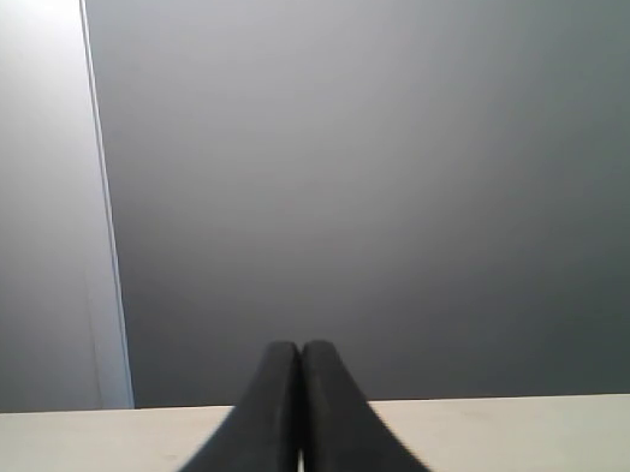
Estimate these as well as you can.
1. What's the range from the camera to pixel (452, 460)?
about 46.4 centimeters
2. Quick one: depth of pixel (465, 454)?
about 47.3 centimeters
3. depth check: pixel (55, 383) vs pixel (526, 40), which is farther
pixel (55, 383)
